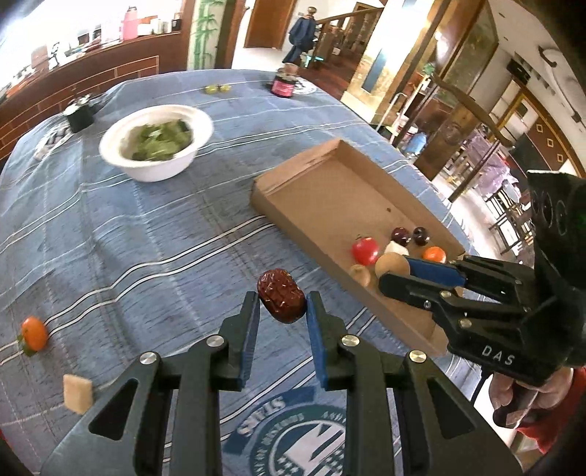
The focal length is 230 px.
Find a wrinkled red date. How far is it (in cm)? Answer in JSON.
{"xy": [281, 296], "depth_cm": 11.7}
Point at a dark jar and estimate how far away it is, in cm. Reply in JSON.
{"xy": [284, 83], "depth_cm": 45.1}
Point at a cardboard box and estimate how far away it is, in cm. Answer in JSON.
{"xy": [322, 190], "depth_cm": 31.5}
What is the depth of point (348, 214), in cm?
30.3
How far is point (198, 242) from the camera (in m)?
0.227
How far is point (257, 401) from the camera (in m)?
0.159
